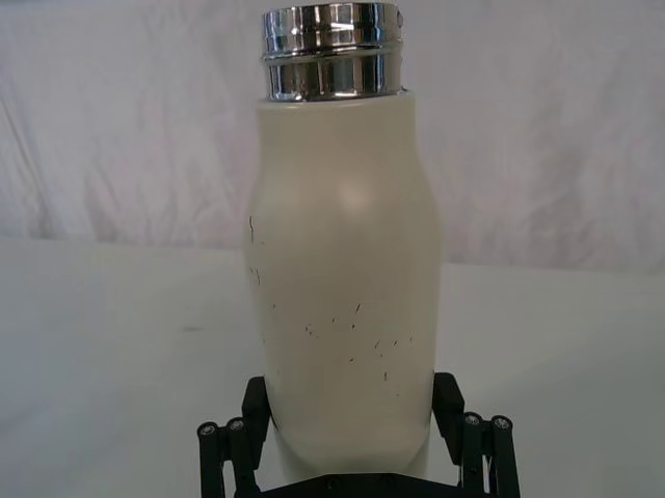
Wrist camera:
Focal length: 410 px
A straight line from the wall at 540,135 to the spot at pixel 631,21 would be 4.6 inches long.
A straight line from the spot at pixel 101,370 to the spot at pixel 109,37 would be 16.2 inches long.
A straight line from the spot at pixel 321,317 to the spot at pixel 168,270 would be 17.3 inches long.
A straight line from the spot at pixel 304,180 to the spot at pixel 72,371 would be 12.9 inches long.
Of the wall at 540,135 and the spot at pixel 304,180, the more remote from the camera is the wall at 540,135.
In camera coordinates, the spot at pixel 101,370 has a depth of 13.2 inches.
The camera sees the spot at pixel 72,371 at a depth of 13.2 inches.
